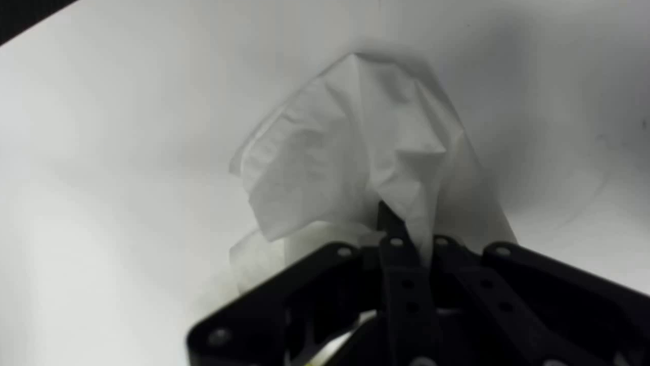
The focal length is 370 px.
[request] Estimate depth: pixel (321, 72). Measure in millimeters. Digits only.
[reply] 181
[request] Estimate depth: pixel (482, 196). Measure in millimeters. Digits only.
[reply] 165
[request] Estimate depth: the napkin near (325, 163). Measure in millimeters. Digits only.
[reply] 161
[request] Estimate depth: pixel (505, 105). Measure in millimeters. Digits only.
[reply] 167
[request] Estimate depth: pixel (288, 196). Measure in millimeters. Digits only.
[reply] 162
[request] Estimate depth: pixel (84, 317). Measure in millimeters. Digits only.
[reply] 206
